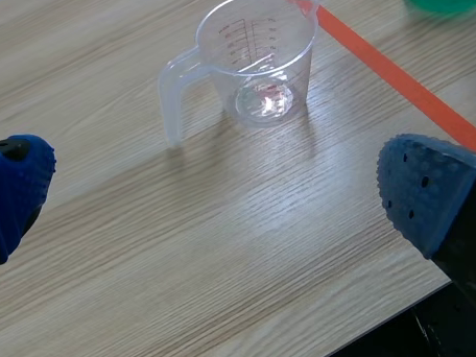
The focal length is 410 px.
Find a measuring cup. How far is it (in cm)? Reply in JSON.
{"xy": [254, 47], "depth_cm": 37.2}
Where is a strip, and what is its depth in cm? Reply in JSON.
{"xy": [459, 128], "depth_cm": 31.8}
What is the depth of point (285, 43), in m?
0.358
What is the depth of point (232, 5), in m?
0.342
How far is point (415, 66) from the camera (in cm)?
36.2
